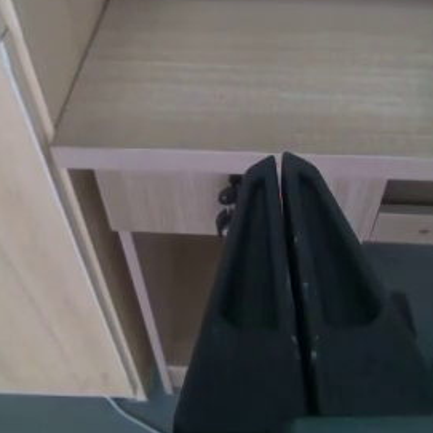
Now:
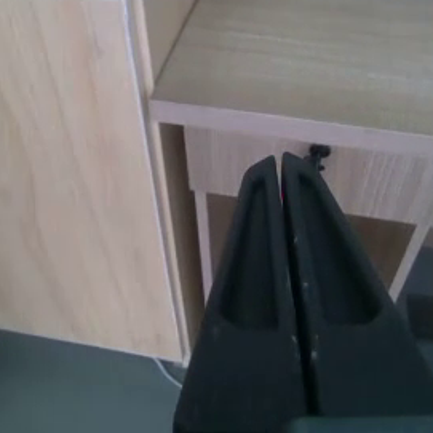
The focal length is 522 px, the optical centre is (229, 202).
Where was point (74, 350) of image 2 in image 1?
[18, 400]
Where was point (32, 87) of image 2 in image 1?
out of view
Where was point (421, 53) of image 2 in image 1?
[333, 66]
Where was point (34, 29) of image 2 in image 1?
out of view
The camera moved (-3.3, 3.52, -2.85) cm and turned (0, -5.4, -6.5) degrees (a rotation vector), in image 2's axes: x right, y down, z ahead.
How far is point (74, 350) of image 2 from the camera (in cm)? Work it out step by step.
Match in image 1: (18, 400)
Lens distortion: small
Corrected for the turn = (18, 400) rotated by (0, 5.4, 6.5) degrees = (53, 372)
Shift in y = 372 - 350 = 22 px
Pixels from centre = 372 - 202 = 170 px
Depth = (focal length × move down - pixels from centre × move ahead) / shift = (522 × 3.52 - 170 × (-2.85)) / 22 = (1837.44 - (-484.5)) / 22 = 2321.94 / 22 = 105.5 cm
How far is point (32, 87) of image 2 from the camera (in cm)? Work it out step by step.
Match in image 1: out of view, so can't triangulate
Depth ≈ 52.6 cm
